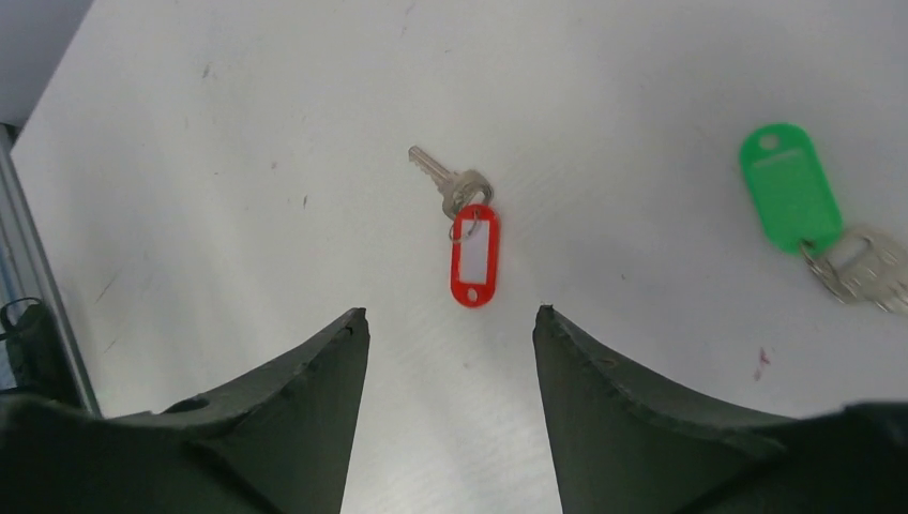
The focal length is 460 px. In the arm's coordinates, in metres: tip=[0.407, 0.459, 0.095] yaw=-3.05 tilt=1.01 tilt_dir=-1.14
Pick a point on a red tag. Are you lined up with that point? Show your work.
Red tag: pixel (478, 227)
Where the gripper would land if it went straight down: (522, 306)
Gap right in the picture ≈ -0.021 m
Gap up in the picture ≈ 0.037 m
Picture right, in the arm's axes = (cos(yaw), sin(yaw)) = (cos(-3.05), sin(-3.05)) = (-0.996, -0.091)
Picture up, in the arm's axes = (-sin(yaw), cos(yaw)) = (0.091, -0.996)
Move = gap right * picture right + gap up * picture up = -0.021 * (-0.996, -0.091) + 0.037 * (0.091, -0.996) = (0.024, -0.035) m
Target = tip + move = (0.407, 0.459) + (0.024, -0.035) = (0.431, 0.424) m
Length of the move = sqrt(0.024^2 + (-0.035)^2) = 0.042 m
Lined up (within 0.02 m)? 0.042 >= 0.02, so no
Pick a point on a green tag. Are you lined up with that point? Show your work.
Green tag: pixel (780, 163)
Where the gripper would land if it went straight down: (522, 306)
Gap right in the picture ≈ 0.098 m
Gap up in the picture ≈ 0.053 m
Picture right, in the arm's axes = (cos(yaw), sin(yaw)) = (cos(-3.05), sin(-3.05)) = (-0.996, -0.091)
Picture up, in the arm's axes = (-sin(yaw), cos(yaw)) = (0.091, -0.996)
Move = gap right * picture right + gap up * picture up = 0.098 * (-0.996, -0.091) + 0.053 * (0.091, -0.996) = (-0.093, -0.062) m
Target = tip + move = (0.407, 0.459) + (-0.093, -0.062) = (0.314, 0.397) m
Length of the move = sqrt((-0.093)^2 + (-0.062)^2) = 0.112 m
Lined up (within 0.02 m)? 0.112 >= 0.02, so no
